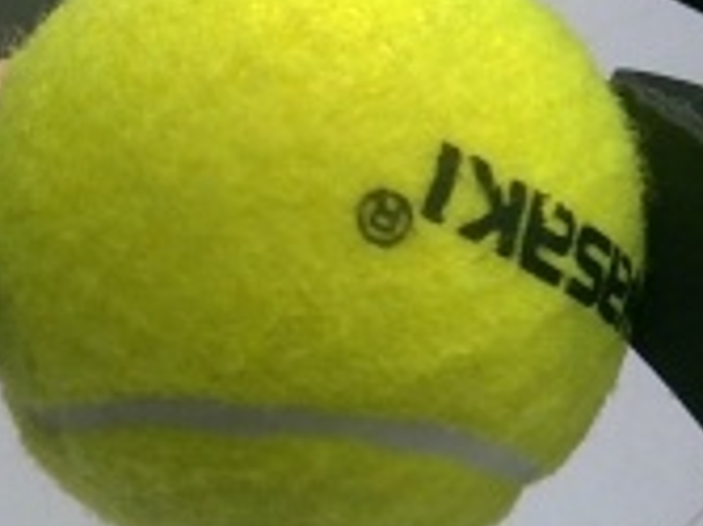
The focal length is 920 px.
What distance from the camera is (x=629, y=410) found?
0.376m

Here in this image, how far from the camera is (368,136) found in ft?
0.257

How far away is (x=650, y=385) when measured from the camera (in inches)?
15.25

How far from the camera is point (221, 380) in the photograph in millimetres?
80

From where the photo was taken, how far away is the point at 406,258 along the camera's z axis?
8.0cm

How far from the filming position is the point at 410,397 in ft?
0.270

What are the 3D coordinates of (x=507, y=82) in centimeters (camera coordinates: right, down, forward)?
(1.4, -1.7, 8.5)

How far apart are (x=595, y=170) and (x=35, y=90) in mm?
54

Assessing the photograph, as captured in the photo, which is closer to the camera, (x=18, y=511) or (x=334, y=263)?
(x=334, y=263)

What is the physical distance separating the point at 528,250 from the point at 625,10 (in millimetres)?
577

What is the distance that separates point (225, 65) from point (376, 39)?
0.014m

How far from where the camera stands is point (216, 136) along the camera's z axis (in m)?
0.077

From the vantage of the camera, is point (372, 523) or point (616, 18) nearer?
point (372, 523)

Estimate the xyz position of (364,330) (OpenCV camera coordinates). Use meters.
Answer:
(0.001, 0.006, 0.080)

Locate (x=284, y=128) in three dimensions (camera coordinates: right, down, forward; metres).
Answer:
(-0.006, -0.011, 0.077)

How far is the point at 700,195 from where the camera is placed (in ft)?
0.317

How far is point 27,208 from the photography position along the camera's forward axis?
0.271 feet

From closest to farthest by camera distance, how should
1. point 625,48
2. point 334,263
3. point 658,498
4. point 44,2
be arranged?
point 334,263 < point 658,498 < point 625,48 < point 44,2

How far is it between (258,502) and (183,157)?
32mm

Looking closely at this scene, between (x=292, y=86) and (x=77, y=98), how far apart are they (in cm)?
2.0

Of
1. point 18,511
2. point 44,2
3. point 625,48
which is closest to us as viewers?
point 18,511

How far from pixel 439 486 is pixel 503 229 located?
2.4cm
